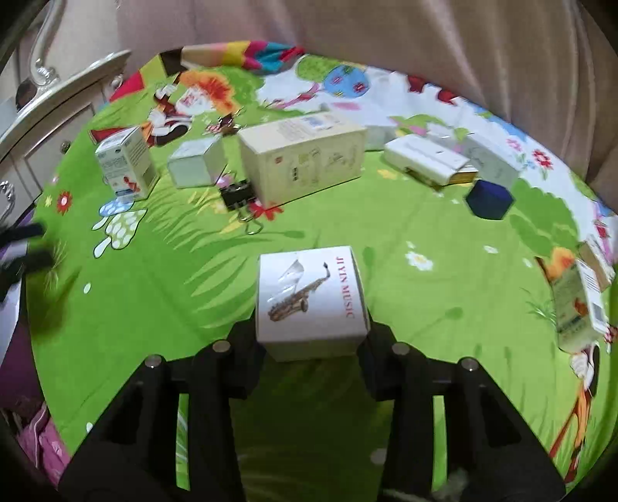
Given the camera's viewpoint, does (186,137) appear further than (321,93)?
No

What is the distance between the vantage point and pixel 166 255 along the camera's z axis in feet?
0.498

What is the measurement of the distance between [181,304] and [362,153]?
7.17 inches

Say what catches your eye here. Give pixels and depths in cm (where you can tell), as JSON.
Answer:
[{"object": "black binder clip", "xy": [238, 199], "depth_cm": 17.9}, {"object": "large cream box", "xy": [305, 158], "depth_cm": 16.6}, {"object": "tall white box", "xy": [126, 166], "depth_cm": 16.1}, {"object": "dark blue box", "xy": [489, 199], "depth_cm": 17.0}, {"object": "beige curtain", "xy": [425, 39]}, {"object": "white cabinet", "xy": [58, 104]}]

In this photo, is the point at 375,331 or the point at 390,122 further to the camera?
the point at 390,122

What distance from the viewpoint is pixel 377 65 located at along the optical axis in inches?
13.80

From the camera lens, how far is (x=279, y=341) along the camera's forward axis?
0.264ft

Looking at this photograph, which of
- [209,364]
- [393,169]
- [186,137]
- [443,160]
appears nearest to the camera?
[209,364]

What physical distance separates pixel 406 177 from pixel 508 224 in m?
0.123

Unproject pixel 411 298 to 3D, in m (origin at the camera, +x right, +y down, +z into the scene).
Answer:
(0.061, 0.035, 0.133)

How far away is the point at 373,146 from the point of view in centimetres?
24.6

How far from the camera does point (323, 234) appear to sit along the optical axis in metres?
0.166

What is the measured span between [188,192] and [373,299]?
18.5 centimetres

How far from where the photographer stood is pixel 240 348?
8.0 centimetres

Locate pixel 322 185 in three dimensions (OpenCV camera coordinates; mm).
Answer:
(9, -46, 195)

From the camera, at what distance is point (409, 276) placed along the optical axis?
0.143 metres

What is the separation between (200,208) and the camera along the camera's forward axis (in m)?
0.184

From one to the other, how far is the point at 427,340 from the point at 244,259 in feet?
0.406
